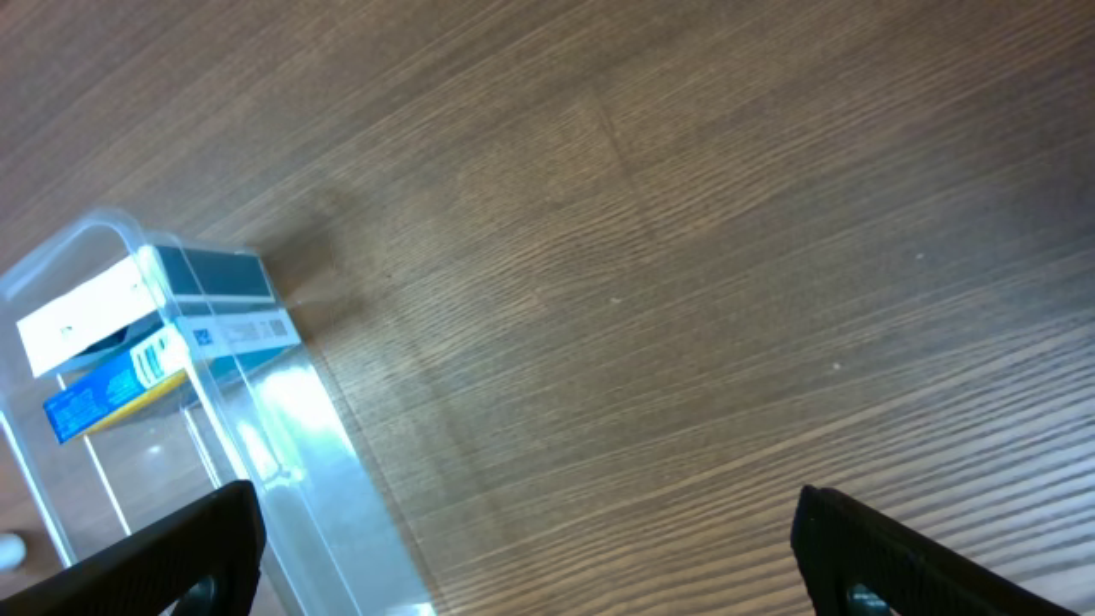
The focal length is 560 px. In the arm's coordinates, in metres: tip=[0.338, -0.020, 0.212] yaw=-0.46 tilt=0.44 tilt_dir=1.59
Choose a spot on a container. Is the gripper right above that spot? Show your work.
Container: at (351, 565)
Where the gripper would land: (628, 352)
Error right in the image ≈ -0.178 m
Error up in the image ≈ -0.147 m
Image right, in the arm's axes = (cos(yaw), sin(yaw)) = (cos(-0.46), sin(-0.46)) = (0.896, -0.444)
Image up, in the arm's axes = (-sin(yaw), cos(yaw)) = (0.444, 0.896)
Move = error right * image right + error up * image up = -0.178 * (0.896, -0.444) + (-0.147) * (0.444, 0.896) = (-0.225, -0.053) m
New position = tip + move = (0.338, -0.020) + (-0.225, -0.053) = (0.113, -0.073) m
Length of the move = sqrt((-0.225)^2 + (-0.053)^2) = 0.231 m
Lined up (within 0.02 m)? 0.231 >= 0.02, so no
